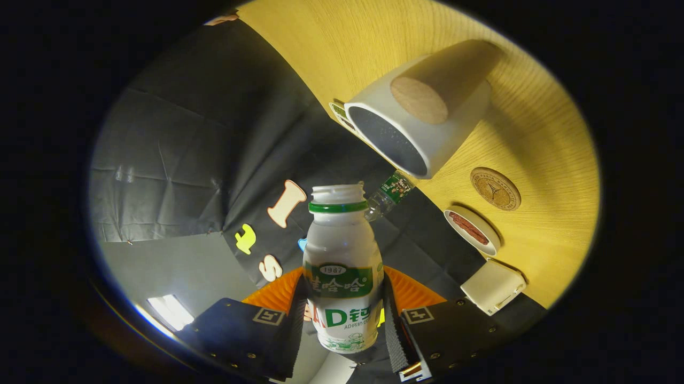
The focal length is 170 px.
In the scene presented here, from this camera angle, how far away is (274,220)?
99.4 cm

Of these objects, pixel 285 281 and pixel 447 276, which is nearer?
pixel 285 281

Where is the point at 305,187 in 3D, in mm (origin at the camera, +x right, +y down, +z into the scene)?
(-229, -71, 935)

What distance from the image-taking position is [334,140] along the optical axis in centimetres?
89.5

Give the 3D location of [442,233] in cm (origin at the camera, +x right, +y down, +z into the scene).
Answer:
(42.6, 18.1, 69.5)

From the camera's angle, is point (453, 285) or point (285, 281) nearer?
point (285, 281)

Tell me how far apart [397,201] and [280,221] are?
2.572 feet

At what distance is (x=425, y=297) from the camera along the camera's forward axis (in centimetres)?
8.2

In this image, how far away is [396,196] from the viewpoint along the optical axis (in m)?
0.403

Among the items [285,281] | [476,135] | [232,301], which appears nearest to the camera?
[232,301]

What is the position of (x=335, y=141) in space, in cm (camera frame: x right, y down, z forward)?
(-6.5, -35.6, 89.4)

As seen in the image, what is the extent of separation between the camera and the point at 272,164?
3.058 ft

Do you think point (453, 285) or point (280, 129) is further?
point (280, 129)

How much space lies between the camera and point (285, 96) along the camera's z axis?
2.198ft

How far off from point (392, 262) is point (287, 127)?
0.964 m

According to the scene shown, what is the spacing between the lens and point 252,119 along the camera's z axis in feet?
2.195

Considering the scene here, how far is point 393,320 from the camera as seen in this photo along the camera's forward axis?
0.215ft

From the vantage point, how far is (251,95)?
0.550 m

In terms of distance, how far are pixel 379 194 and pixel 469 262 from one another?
0.654m

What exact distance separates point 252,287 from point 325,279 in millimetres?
1417

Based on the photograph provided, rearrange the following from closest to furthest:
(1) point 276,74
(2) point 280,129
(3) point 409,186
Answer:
(3) point 409,186, (1) point 276,74, (2) point 280,129

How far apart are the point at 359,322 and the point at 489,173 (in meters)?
0.259
